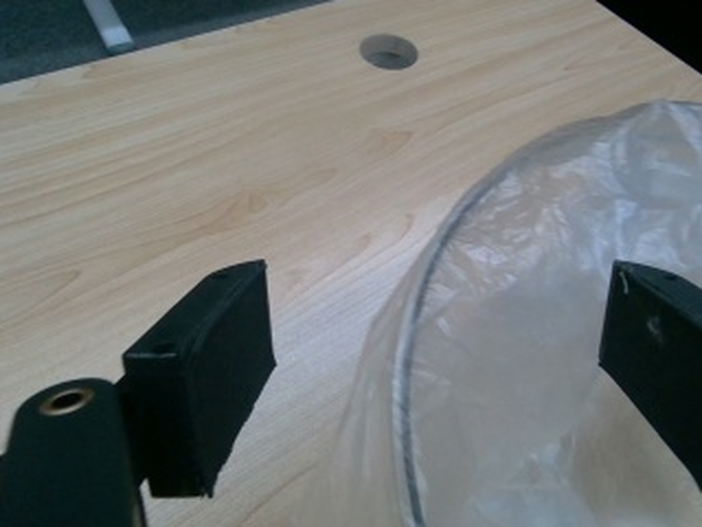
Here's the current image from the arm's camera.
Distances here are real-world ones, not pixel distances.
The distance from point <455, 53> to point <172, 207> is twenty-seven centimetres.
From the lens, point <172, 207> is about thirty centimetres away.
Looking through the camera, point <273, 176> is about thirty-two centimetres away.
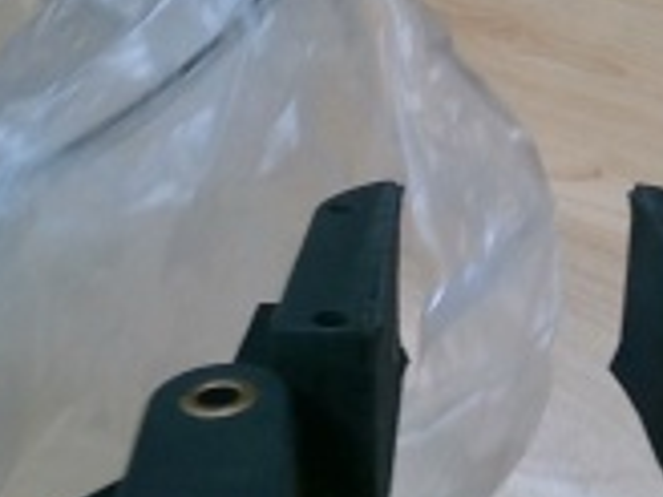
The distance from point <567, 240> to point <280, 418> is twenty-four centimetres.
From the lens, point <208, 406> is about seven centimetres away.
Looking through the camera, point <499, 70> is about thirty-six centimetres away.
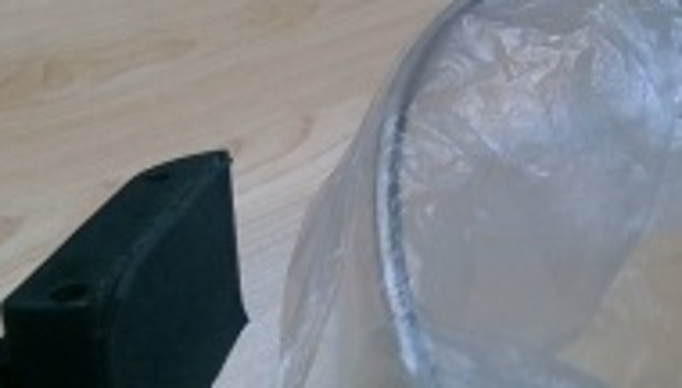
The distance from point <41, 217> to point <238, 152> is seven centimetres.
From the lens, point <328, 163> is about thirty-two centimetres away.
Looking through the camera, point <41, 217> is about twenty-seven centimetres away.
